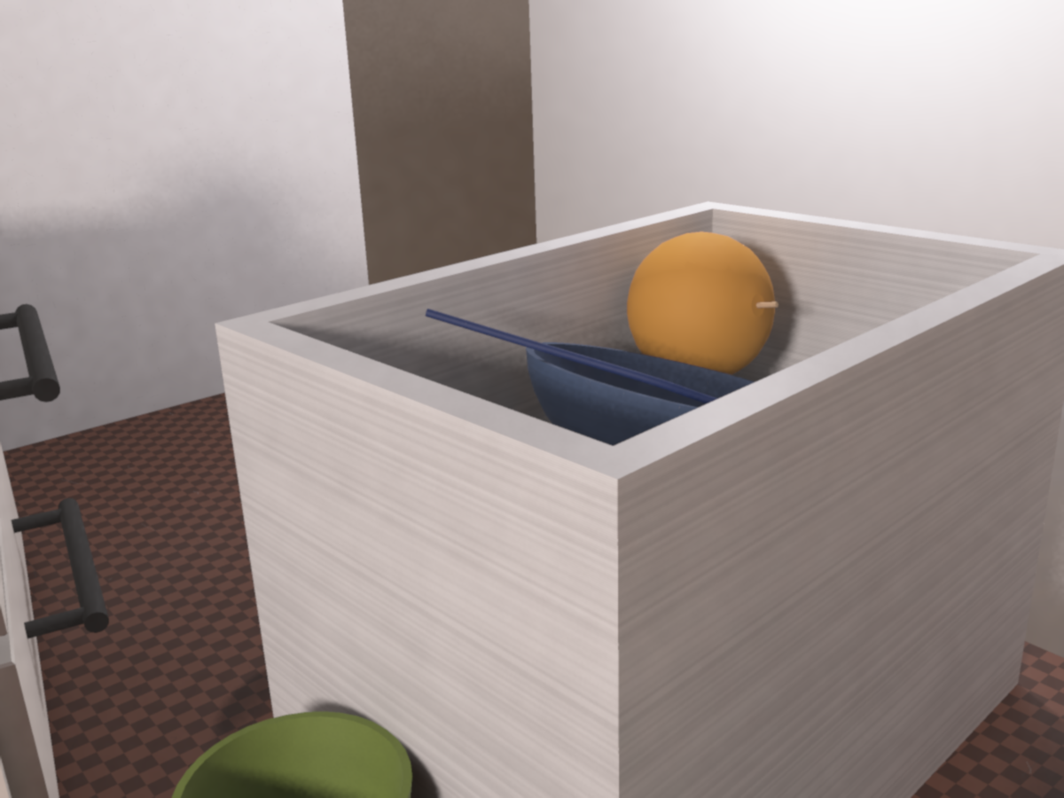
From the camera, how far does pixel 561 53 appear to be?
3.500 ft

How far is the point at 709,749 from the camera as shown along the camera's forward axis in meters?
0.314

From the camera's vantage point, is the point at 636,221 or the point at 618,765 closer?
the point at 618,765

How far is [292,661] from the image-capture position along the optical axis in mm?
420

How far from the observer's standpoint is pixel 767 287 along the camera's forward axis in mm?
490

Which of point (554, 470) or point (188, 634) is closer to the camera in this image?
point (554, 470)

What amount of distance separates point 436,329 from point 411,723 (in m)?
0.165

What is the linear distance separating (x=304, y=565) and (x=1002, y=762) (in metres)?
0.324

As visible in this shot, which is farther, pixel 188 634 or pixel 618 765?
pixel 188 634

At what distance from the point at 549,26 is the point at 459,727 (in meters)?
0.884

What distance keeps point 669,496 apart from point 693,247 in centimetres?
23.9

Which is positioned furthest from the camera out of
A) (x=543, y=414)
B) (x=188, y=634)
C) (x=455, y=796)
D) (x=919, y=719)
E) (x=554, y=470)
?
(x=188, y=634)

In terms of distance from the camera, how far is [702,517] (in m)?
0.280

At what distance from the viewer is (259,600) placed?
1.400 feet

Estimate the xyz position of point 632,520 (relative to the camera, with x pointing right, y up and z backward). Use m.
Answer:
(0.025, -0.030, -0.258)

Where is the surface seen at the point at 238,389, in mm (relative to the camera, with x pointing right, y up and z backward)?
(-110, 3, -387)

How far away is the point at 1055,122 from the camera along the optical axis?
0.710 m

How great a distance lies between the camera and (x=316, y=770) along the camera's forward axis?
0.387m

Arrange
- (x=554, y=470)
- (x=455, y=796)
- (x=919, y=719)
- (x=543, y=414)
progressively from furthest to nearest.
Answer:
(x=543, y=414), (x=919, y=719), (x=455, y=796), (x=554, y=470)

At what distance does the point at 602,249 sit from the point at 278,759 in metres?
0.271

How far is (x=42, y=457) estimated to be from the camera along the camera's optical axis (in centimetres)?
82.9

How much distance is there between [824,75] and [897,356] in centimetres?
56.9

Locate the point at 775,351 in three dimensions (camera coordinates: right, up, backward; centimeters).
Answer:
(13.0, 2.5, -55.5)
